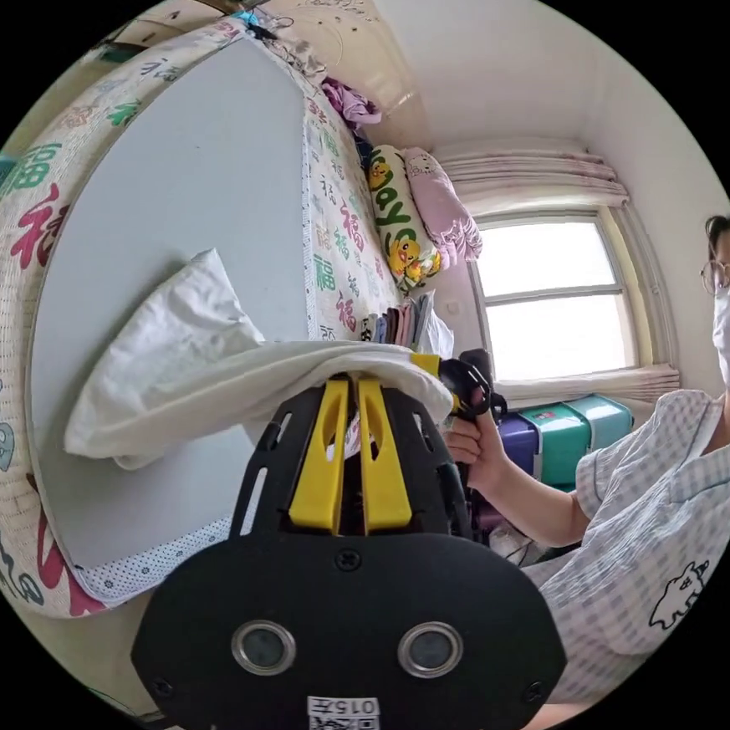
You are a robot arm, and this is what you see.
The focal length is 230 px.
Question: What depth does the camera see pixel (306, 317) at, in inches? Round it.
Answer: 17 inches

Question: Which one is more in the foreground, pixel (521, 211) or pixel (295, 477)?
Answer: pixel (295, 477)

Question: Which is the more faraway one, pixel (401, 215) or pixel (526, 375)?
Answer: pixel (526, 375)

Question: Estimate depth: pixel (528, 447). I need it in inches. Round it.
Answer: 36 inches

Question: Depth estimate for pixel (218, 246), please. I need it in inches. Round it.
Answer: 10 inches

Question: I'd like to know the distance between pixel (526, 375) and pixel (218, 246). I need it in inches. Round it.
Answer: 74 inches

